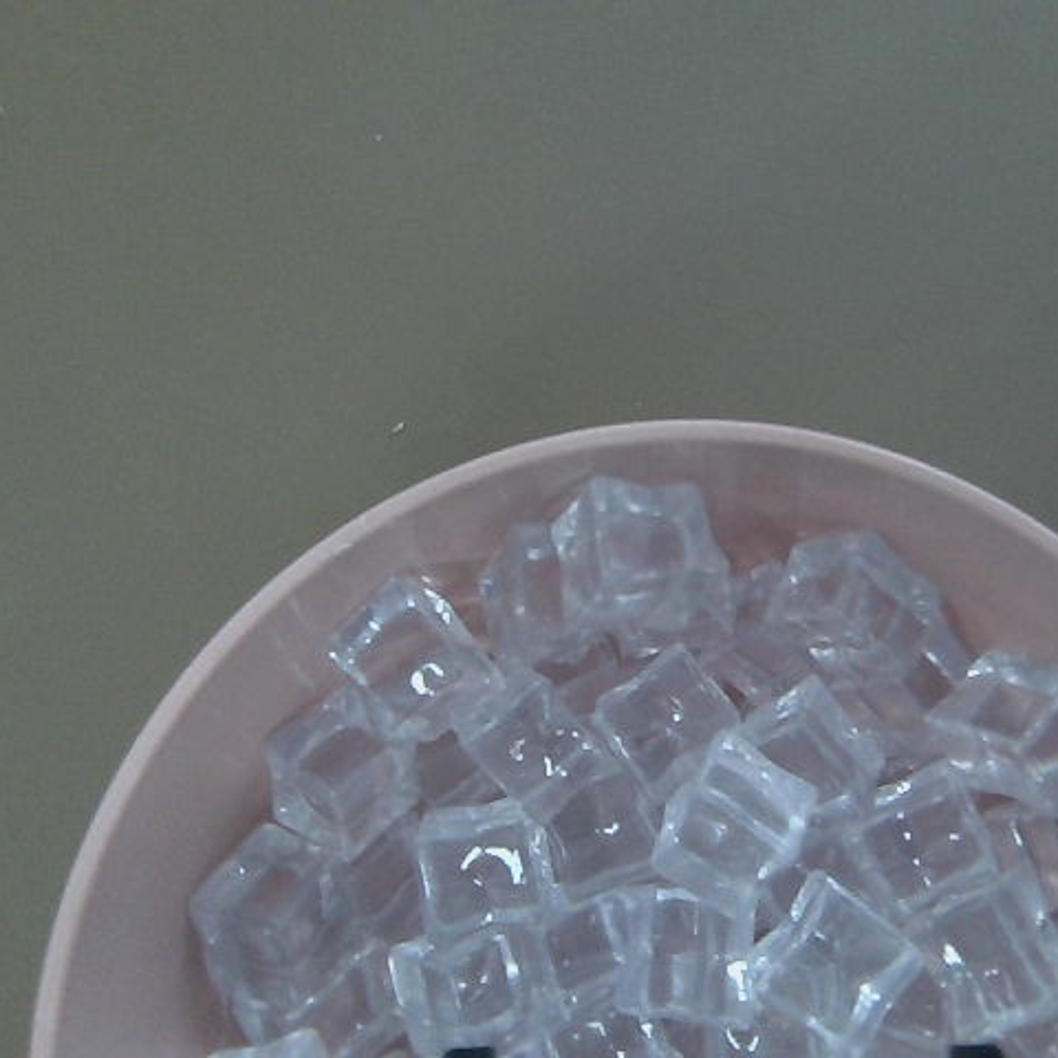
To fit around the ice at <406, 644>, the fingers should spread 21mm.
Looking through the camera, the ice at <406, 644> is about 196mm away.
